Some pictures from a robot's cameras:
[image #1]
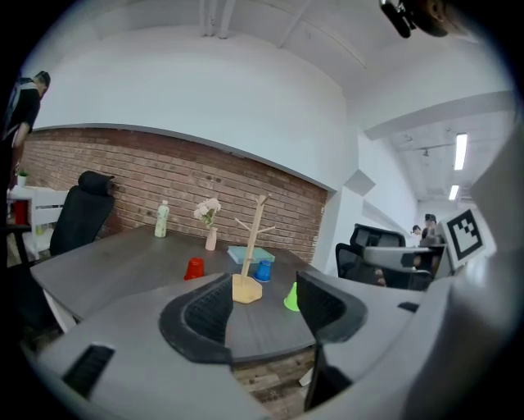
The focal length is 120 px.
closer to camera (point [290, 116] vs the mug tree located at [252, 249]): The mug tree located at [252, 249]
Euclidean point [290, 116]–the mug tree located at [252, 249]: 43.2 inches
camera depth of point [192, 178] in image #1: 32.4 inches
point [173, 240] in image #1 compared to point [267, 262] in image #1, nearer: Point [267, 262] in image #1
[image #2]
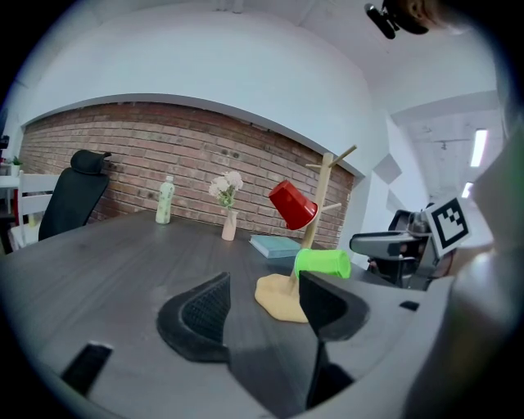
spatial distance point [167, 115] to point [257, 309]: 41.5 inches
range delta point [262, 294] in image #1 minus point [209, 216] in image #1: -9.9 inches
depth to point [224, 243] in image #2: 19.3 inches
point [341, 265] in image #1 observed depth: 28.9 inches
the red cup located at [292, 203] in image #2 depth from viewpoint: 8.0 inches
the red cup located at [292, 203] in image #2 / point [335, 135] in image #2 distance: 35.5 inches
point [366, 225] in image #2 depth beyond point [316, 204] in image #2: 25.3 inches
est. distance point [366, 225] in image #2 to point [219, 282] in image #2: 48.4 inches
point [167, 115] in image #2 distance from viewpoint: 21.8 inches
